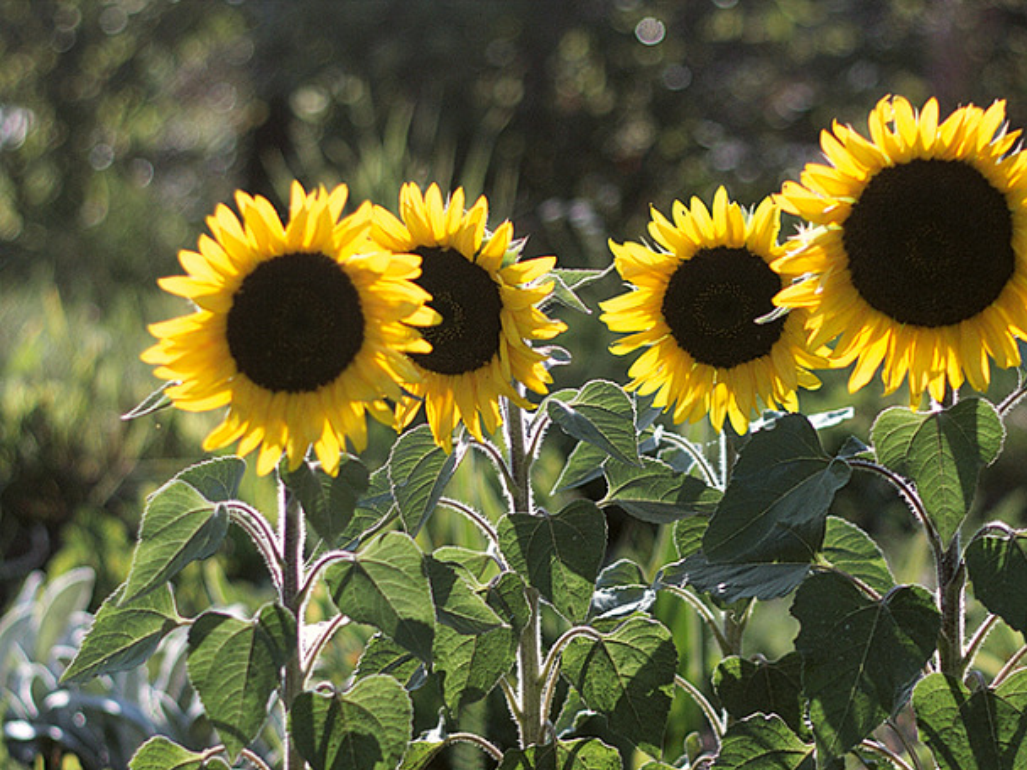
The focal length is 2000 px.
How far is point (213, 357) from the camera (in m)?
1.059
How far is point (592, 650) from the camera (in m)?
1.148
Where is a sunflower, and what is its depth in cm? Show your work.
Pixel: (928, 249)
Endpoints: (836, 124), (1009, 363)
Size in the image = √((1009 - 836)² + (363 - 124)²) = 295 px
Physical size ≈ 16.0 cm
Distance from the camera = focal length × physical size / size in the image = 2000 × 16.0 / 295 = 108.5 cm
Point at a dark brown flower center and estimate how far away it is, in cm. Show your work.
Pixel: (929, 242)
Endpoints: (845, 232), (1014, 255)
Size in the image = √((1014 - 845)² + (255 - 232)²) = 171 px
Physical size ≈ 9.2 cm
Distance from the camera = focal length × physical size / size in the image = 2000 × 9.2 / 171 = 107.6 cm
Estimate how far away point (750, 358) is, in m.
1.161
